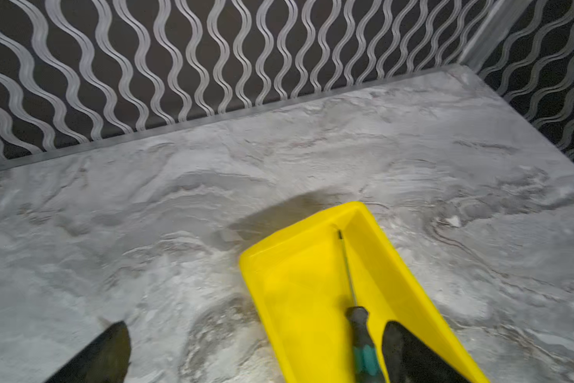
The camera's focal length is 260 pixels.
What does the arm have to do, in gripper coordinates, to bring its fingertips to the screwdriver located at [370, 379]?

right: 12.5cm, then down: 21.2cm, then forward: 10.8cm

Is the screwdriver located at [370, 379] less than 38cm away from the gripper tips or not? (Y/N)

Y

